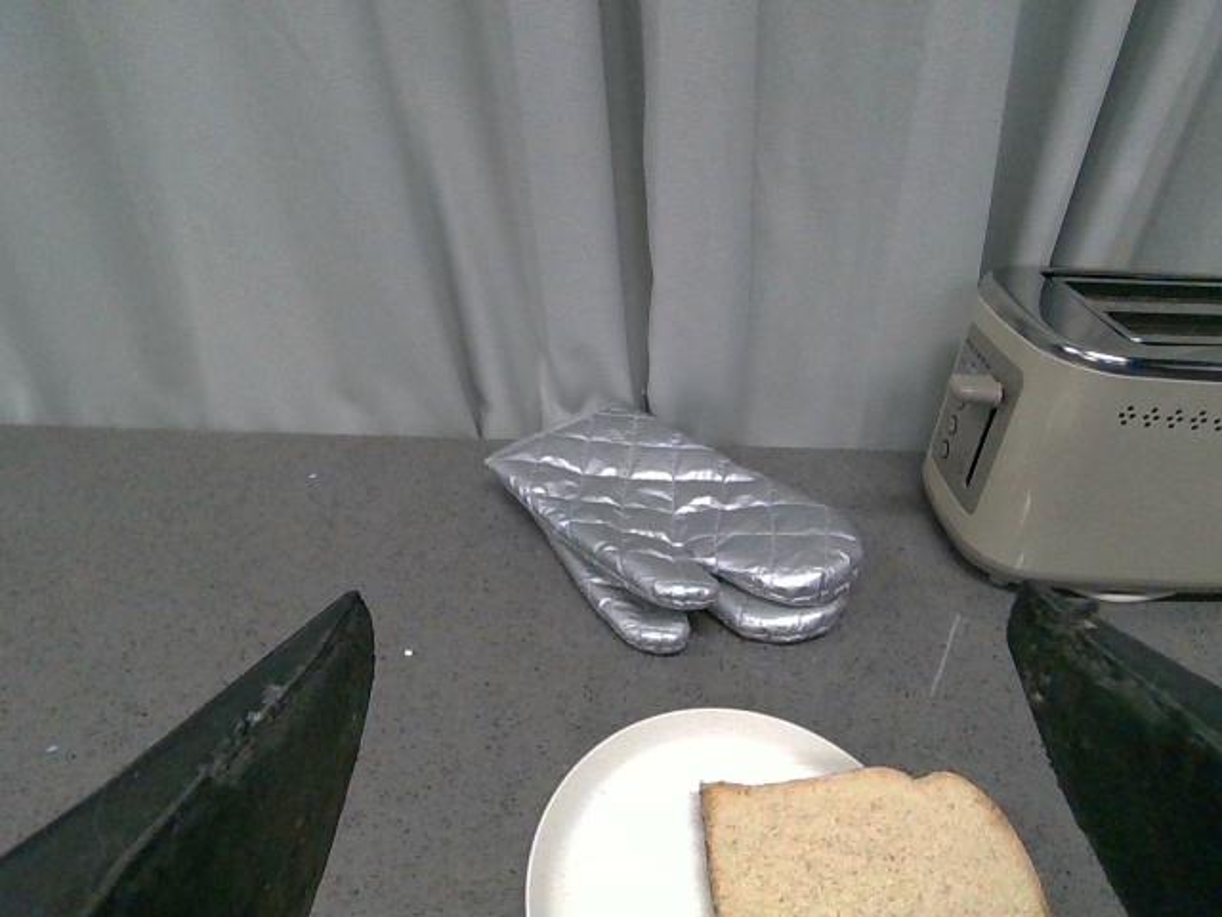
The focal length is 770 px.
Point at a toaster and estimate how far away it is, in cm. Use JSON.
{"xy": [1072, 472], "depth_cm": 47.0}
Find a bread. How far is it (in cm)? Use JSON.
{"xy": [875, 841], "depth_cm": 35.3}
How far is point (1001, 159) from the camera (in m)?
0.566
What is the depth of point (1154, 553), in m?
0.494
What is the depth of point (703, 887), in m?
0.356
